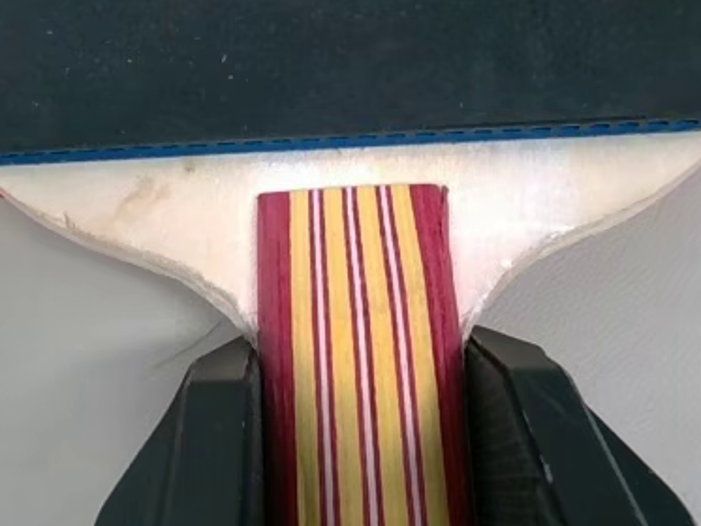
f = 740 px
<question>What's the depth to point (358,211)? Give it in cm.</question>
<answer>about 9.4 centimeters</answer>
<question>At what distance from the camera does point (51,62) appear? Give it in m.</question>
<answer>about 0.102 meters</answer>
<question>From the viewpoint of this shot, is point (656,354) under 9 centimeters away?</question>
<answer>nope</answer>
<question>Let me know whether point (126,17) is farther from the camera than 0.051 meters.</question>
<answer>yep</answer>
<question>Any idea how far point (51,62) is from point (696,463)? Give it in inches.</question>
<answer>about 4.2 inches</answer>
